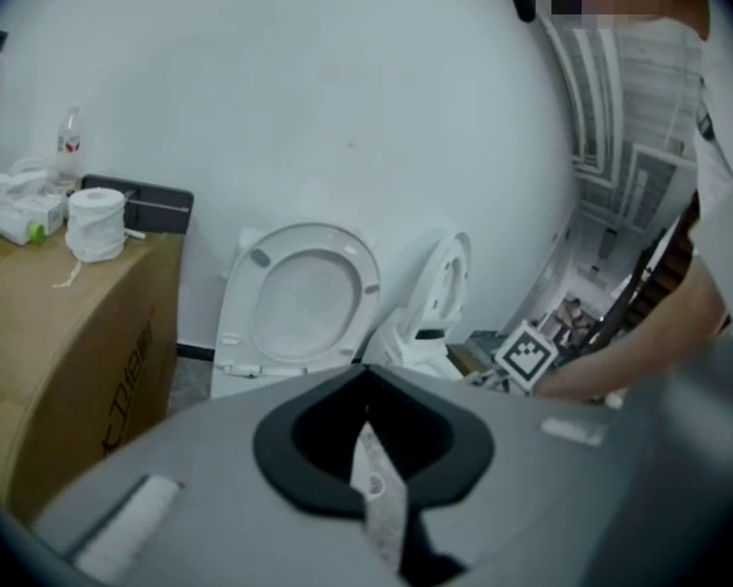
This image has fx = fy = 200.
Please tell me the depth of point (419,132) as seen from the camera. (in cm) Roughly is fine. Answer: 60 cm
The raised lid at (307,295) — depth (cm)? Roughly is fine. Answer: 44 cm
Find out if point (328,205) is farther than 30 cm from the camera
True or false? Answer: true
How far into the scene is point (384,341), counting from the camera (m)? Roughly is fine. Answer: 0.95 m
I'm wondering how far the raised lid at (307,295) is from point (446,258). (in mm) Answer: 660 mm
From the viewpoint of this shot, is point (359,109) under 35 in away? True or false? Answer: true
